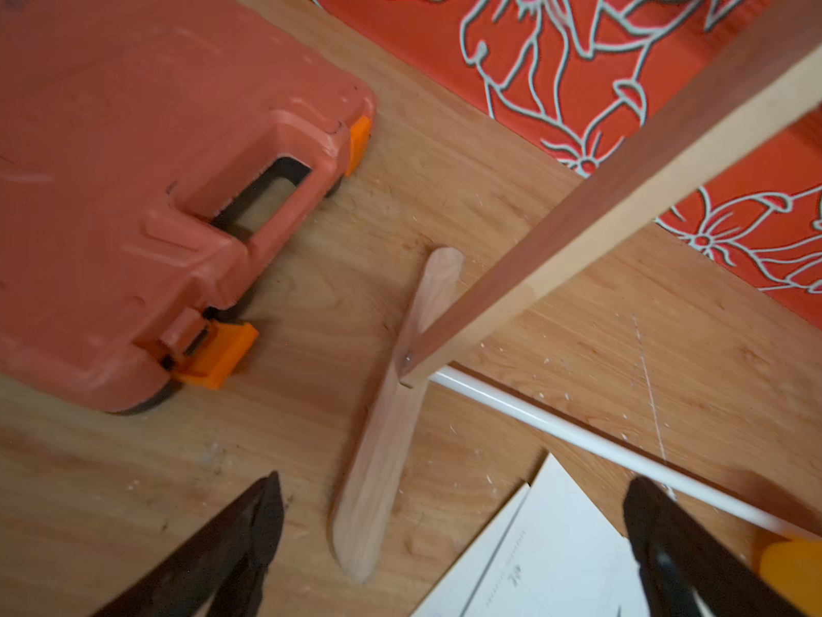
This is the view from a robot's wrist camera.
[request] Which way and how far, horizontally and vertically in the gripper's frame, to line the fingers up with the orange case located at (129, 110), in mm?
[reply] Left by 179 mm, up by 89 mm.
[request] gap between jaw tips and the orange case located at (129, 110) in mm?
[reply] About 250 mm.
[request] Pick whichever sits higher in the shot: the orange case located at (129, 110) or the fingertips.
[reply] The orange case located at (129, 110).
